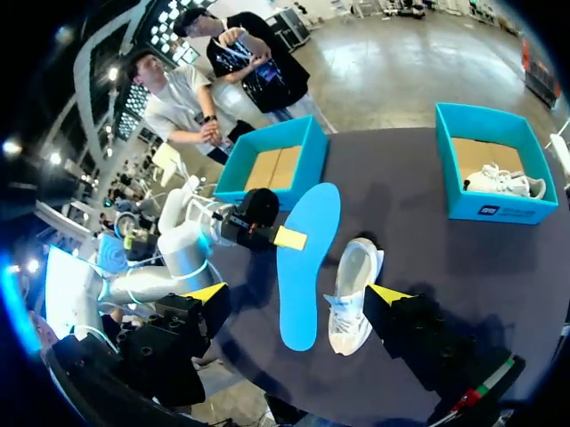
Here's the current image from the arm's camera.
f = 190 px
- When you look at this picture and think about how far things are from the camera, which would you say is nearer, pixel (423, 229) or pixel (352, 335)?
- Pixel (352, 335).
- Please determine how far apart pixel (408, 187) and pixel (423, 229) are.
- Approx. 5.1 in.
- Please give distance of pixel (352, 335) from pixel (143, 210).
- Approx. 145.6 in.
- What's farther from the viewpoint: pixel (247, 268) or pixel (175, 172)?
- Pixel (175, 172).
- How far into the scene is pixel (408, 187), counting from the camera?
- Approx. 18.2 in.
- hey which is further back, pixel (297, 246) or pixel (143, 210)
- Pixel (143, 210).
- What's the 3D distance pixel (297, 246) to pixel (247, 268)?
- Approx. 18.0 in.
